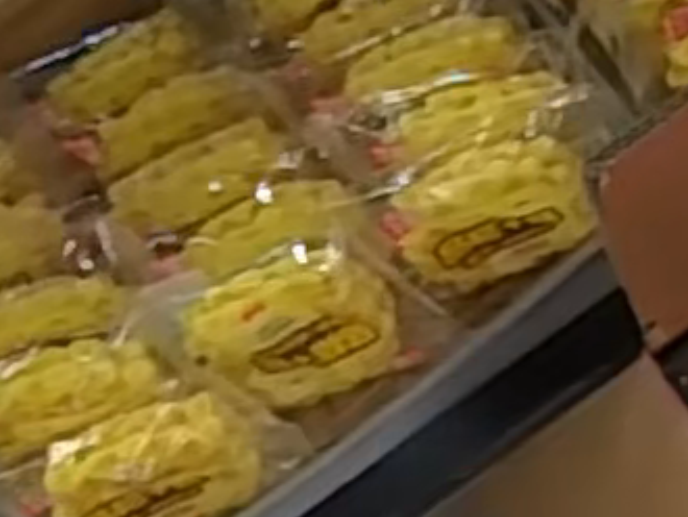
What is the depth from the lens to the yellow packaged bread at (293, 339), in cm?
56.6
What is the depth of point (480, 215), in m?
0.539
